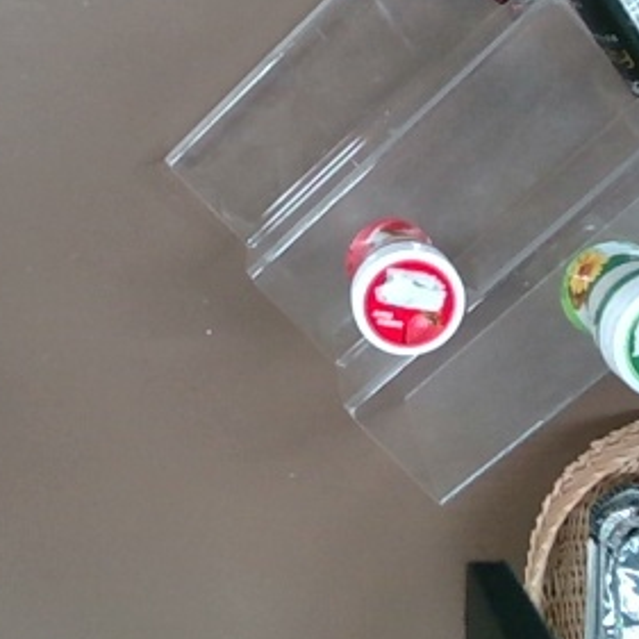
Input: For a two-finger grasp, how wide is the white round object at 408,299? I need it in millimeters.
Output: 49 mm.
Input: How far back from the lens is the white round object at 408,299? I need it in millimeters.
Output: 387 mm.
